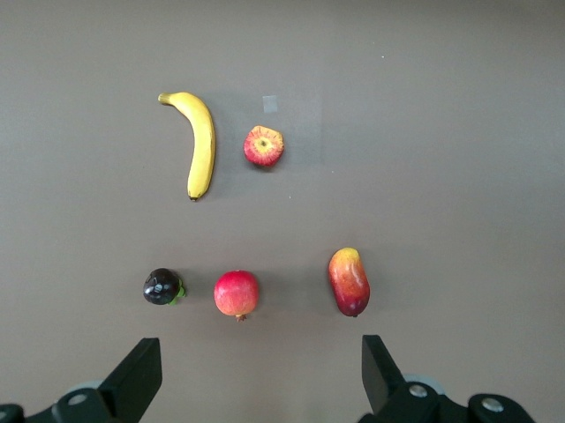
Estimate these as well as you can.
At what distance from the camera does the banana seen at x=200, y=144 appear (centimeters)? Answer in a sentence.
The banana seen at x=200, y=144 sits 58 cm from the camera.

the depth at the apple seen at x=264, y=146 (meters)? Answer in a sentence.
The apple seen at x=264, y=146 is at a depth of 0.55 m.

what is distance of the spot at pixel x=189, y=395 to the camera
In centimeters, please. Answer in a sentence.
The spot at pixel x=189, y=395 has a depth from the camera of 65 cm.

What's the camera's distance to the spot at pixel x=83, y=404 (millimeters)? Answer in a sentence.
Relative to the camera, the spot at pixel x=83, y=404 sits at a depth of 101 mm.

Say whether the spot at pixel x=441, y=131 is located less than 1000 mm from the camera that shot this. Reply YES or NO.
YES

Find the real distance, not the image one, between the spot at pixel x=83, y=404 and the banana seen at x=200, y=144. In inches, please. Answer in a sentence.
The vector from the spot at pixel x=83, y=404 to the banana seen at x=200, y=144 has a length of 20 in.

